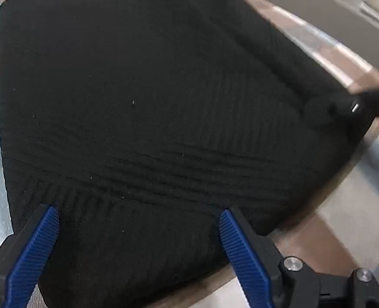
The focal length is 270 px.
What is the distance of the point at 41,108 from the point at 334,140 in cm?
21.2

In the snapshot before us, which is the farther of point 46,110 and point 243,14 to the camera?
point 243,14

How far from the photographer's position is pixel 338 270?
136 millimetres

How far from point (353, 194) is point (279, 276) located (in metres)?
0.137

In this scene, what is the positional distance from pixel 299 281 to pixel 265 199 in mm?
78

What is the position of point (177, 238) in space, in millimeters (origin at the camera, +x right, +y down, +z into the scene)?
(-5, 40, 126)

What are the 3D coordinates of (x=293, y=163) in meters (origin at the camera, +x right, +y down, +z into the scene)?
(0.068, 0.006, 0.166)

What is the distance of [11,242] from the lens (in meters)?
0.075

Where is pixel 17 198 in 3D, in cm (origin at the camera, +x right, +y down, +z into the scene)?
(-8.6, 2.4, 11.7)

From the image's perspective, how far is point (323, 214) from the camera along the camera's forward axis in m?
0.162

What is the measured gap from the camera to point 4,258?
67 millimetres

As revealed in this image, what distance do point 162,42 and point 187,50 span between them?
0.082ft

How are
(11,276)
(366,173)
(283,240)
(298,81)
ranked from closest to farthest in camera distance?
(11,276), (283,240), (366,173), (298,81)

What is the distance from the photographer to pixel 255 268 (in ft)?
0.265

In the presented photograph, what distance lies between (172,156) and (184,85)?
0.066 m

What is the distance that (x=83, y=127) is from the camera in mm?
156

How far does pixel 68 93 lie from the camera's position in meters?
0.173

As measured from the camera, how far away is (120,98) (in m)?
0.177

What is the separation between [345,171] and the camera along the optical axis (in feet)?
0.614

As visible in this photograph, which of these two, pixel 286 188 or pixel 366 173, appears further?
pixel 366 173

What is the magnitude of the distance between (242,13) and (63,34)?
0.637 ft

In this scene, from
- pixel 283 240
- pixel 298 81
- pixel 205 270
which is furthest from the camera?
pixel 298 81

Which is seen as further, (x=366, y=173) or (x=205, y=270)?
(x=366, y=173)
